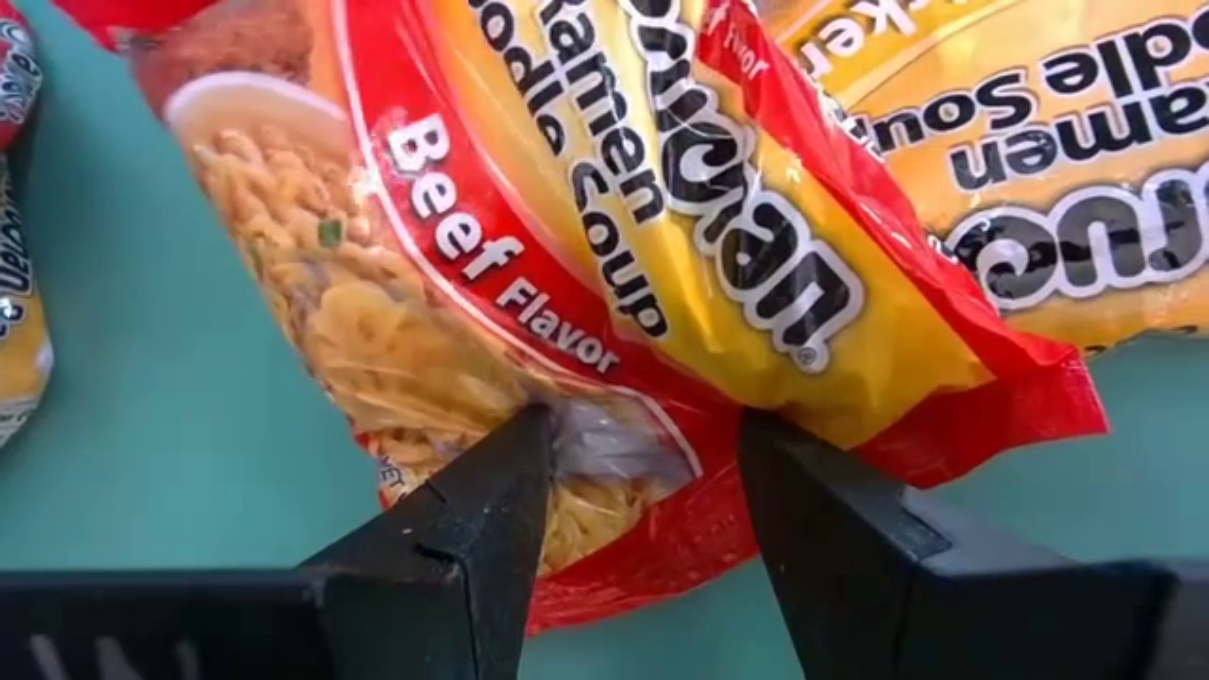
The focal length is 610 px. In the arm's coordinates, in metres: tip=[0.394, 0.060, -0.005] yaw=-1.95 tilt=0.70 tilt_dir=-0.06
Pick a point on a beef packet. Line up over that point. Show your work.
Beef packet: at (565, 284)
Spot straight below the gripper: (664, 443)
Gap right in the image ≈ -0.010 m
Gap up in the image ≈ 0.021 m
Image right, in the arm's axes = (cos(yaw), sin(yaw)) = (cos(-1.95), sin(-1.95)) = (-0.370, -0.929)
Image up, in the arm's axes = (-sin(yaw), cos(yaw)) = (0.929, -0.370)
Move = gap right · image right + gap up · image up = -0.010 · (-0.370, -0.929) + 0.021 · (0.929, -0.370) = (0.023, 0.002) m
Target = tip + move = (0.394, 0.060) + (0.023, 0.002) = (0.417, 0.062) m
Length of the move = √(0.023² + 0.002²) = 0.023 m
Already lined up (within 0.02 m)? 0.023 ≥ 0.02, so no
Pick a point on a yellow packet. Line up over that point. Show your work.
Yellow packet: at (983, 170)
Spot straight below the gripper: (664, 443)
Gap right in the image ≈ 0.053 m
Gap up in the image ≈ 0.038 m
Image right, in the arm's axes = (cos(yaw), sin(yaw)) = (cos(-1.95), sin(-1.95)) = (-0.370, -0.929)
Image up, in the arm's axes = (-sin(yaw), cos(yaw)) = (0.929, -0.370)
Move = gap right · image right + gap up · image up = 0.053 · (-0.370, -0.929) + 0.038 · (0.929, -0.370) = (0.016, -0.063) m
Target = tip + move = (0.394, 0.060) + (0.016, -0.063) = (0.410, -0.003) m
Length of the move = √(0.016² + (-0.063)²) = 0.065 m
Already lined up (within 0.02 m)? 0.065 ≥ 0.02, so no
